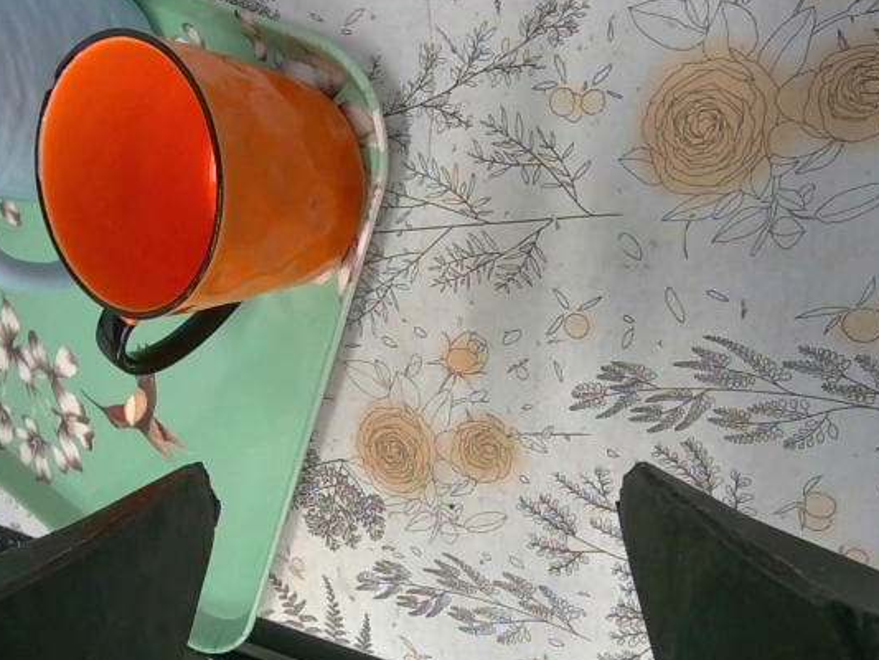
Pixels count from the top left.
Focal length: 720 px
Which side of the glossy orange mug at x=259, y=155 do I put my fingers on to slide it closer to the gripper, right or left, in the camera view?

left

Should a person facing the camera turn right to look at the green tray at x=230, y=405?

yes

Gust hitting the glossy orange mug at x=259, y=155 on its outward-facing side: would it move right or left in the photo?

right

